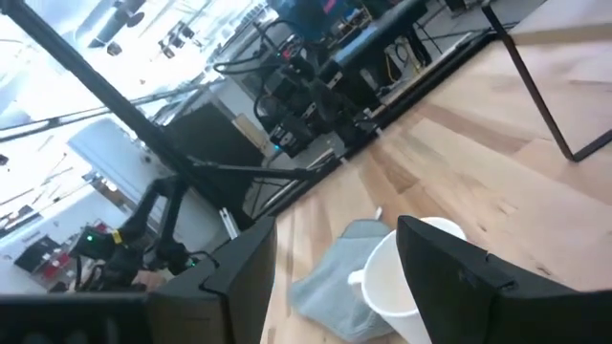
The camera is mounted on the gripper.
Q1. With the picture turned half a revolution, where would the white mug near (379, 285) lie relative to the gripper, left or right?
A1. Left

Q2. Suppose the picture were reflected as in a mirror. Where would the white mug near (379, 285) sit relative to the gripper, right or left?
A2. Left

